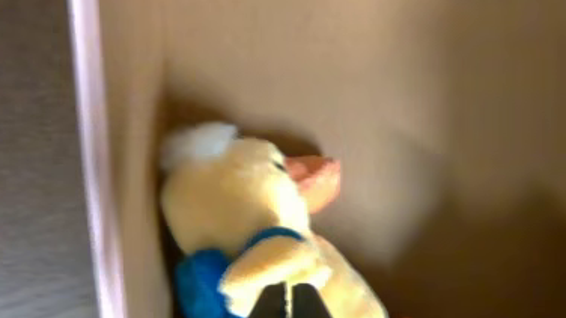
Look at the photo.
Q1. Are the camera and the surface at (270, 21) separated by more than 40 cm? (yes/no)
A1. no

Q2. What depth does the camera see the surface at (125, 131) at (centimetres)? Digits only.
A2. 12.9

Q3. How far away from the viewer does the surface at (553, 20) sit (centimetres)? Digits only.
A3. 21.1

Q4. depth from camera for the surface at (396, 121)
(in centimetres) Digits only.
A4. 21.5

